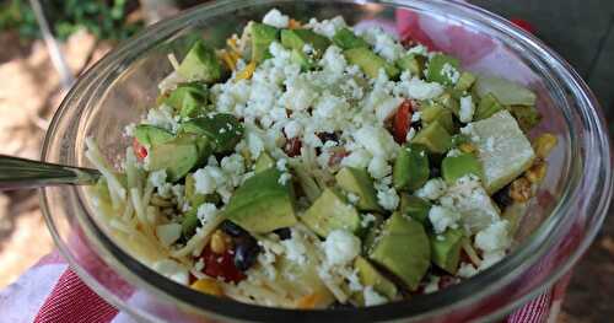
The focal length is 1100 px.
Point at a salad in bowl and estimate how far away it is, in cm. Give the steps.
Location: (322, 168)
Edge pixels: (90, 190), (547, 154)
Apparent span = √((547 - 90)² + (190 - 154)²) = 458 px
True span ≈ 19.2 cm
Distance = focal length × true span / apparent span = 1100 × 19.2 / 458 = 46.1 cm
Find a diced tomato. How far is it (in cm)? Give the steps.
Location: (221, 265)
Edge pixels: (203, 253), (242, 279)
Apparent span = √((242 - 203)² + (279 - 253)²) = 47 px
True span ≈ 1.9 cm
Distance = focal length × true span / apparent span = 1100 × 1.9 / 47 = 44.5 cm
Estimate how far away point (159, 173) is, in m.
0.462
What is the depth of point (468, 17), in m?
0.540
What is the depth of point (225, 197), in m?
0.452
